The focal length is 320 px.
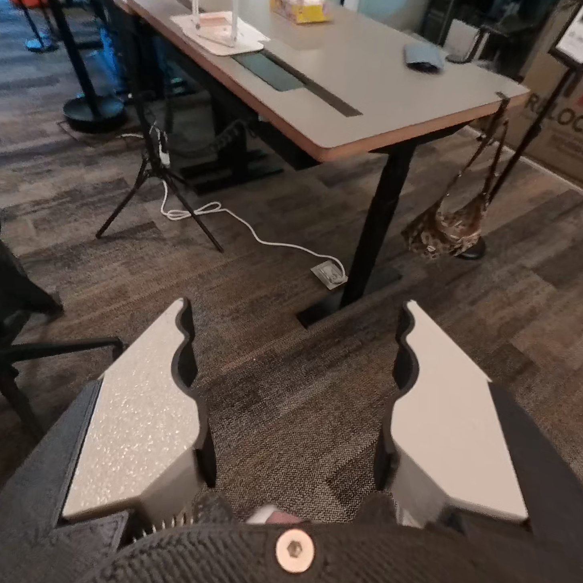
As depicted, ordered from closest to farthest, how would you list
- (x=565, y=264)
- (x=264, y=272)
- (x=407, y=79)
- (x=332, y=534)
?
(x=332, y=534), (x=407, y=79), (x=264, y=272), (x=565, y=264)

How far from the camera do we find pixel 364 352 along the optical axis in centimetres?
129.2

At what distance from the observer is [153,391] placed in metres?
0.081

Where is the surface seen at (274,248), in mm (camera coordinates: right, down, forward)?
(-86, -202, 1655)

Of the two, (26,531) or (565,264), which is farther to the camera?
(565,264)

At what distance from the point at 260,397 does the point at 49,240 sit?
128.6 centimetres

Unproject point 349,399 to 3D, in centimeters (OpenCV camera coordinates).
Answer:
(21.3, 40.4, 115.6)

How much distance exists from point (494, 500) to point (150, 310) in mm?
1442

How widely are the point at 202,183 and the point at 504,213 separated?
1790 mm

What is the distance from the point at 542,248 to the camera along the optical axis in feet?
5.918

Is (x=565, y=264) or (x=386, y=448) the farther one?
(x=565, y=264)

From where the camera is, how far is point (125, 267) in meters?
1.503

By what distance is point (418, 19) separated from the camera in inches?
138.25

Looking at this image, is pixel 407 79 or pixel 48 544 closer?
pixel 48 544

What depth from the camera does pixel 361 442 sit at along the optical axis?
1.057 metres

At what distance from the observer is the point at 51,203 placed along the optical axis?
1.757 meters

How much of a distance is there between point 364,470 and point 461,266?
115.6cm

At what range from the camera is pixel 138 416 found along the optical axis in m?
0.073

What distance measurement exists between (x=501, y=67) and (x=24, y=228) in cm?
380.3

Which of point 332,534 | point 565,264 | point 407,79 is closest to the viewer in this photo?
point 332,534

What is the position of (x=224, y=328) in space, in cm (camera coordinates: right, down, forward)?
(-27.9, 16.1, 132.4)

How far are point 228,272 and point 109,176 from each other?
102.2 centimetres

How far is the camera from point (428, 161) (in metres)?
2.321
